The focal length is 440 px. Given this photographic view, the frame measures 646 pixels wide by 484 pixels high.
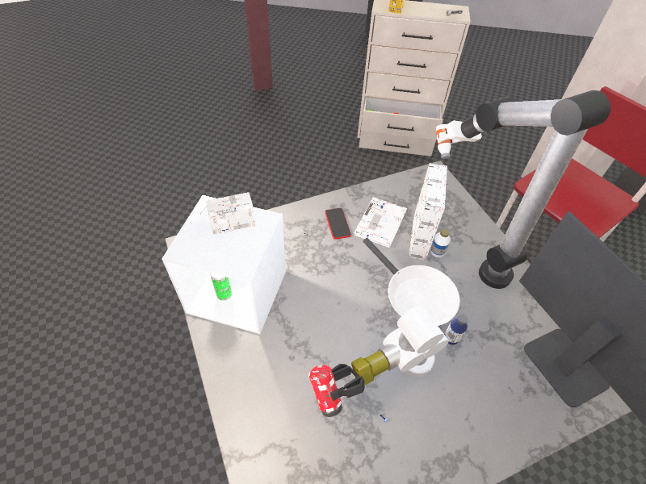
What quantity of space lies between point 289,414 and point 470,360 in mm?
584

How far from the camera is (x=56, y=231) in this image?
2.430 m

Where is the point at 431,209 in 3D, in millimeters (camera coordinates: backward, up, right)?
(-1405, 105, 349)

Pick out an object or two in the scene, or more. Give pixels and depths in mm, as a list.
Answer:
- jar (324, 390): 1117 mm
- monitor (589, 318): 1218 mm
- bottle (444, 143): 1563 mm
- box (231, 213): 1215 mm

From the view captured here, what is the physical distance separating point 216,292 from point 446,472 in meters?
0.857

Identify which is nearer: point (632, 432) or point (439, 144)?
point (439, 144)

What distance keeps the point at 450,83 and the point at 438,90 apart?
3.26 inches

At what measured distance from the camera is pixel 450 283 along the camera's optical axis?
4.941ft

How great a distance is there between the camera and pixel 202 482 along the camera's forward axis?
168.7 cm

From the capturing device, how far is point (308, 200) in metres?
1.782

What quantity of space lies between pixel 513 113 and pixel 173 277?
1089 mm

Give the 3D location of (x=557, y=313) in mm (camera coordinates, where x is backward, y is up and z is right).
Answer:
(-1322, -216, 710)

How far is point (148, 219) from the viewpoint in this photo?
2502 millimetres

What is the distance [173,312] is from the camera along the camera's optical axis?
213.9 centimetres

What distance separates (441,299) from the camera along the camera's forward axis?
1504mm

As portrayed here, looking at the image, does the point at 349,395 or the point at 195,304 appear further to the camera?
the point at 195,304

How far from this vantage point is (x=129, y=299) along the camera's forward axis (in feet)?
7.137

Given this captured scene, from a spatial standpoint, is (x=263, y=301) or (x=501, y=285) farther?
(x=501, y=285)
